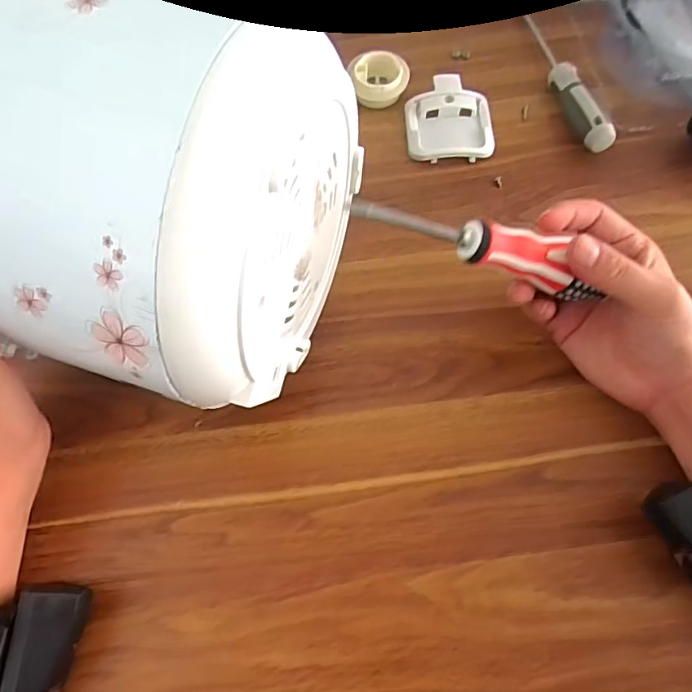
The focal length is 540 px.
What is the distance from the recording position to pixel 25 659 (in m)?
0.285

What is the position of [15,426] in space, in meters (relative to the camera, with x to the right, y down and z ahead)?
(-0.178, 0.043, 0.290)

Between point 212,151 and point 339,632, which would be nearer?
point 212,151

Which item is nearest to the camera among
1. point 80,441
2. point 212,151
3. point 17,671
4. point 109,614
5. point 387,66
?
point 212,151

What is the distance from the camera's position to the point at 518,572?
326 millimetres

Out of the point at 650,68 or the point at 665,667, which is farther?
the point at 650,68

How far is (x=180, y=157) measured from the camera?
19.8 cm

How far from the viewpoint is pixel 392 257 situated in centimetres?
41.9

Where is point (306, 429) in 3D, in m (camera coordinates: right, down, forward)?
(-0.027, 0.057, 0.366)

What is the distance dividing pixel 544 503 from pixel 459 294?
0.154 m

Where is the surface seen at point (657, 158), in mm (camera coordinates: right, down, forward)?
(268, -161, 465)

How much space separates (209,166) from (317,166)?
0.088 meters

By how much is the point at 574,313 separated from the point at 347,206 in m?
0.168

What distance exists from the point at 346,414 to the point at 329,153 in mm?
170

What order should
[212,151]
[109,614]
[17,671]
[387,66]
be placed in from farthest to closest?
[387,66], [109,614], [17,671], [212,151]

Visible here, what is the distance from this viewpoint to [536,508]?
0.339m

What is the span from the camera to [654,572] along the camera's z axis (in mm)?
327

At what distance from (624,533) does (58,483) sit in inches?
14.41

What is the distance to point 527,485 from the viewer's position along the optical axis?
34.5 centimetres

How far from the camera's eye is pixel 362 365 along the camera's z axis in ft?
1.254

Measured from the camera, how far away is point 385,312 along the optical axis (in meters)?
0.398

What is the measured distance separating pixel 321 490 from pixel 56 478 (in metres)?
0.178

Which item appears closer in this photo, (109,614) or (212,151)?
(212,151)
